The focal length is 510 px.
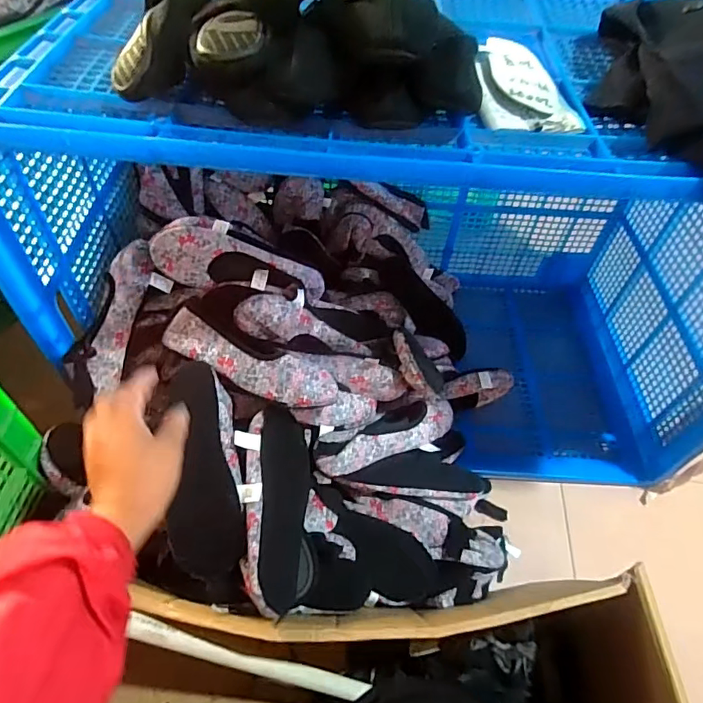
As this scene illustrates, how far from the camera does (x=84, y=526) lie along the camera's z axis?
37.1cm

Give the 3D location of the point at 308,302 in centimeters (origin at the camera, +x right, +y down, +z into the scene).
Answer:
(-6.9, -7.8, 80.8)

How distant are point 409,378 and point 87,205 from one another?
53.3 cm

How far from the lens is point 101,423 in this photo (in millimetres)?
455

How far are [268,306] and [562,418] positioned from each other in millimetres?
712

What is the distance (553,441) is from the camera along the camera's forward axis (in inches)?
39.97

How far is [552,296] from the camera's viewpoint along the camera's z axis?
125.1cm

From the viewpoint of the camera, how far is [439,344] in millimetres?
986

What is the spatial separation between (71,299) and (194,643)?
1.556 feet

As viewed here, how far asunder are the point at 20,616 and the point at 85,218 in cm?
57.8

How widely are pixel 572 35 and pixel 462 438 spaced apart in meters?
0.662

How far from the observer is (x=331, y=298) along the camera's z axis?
3.673 feet

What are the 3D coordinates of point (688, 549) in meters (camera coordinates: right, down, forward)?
(0.830, 0.486, 1.253)

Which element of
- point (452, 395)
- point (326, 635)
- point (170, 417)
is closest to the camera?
point (170, 417)

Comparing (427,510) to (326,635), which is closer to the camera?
(326,635)

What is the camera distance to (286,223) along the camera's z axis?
1009mm

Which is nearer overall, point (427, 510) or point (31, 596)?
point (31, 596)

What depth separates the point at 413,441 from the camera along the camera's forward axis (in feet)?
2.577

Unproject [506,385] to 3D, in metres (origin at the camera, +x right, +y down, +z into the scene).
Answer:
(0.305, 0.066, 1.005)

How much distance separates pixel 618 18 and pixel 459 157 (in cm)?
37.1

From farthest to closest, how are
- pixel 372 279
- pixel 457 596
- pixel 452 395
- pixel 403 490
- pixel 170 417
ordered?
pixel 372 279 → pixel 452 395 → pixel 403 490 → pixel 457 596 → pixel 170 417

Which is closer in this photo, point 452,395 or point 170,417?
point 170,417

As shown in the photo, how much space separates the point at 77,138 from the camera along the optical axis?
44.5cm
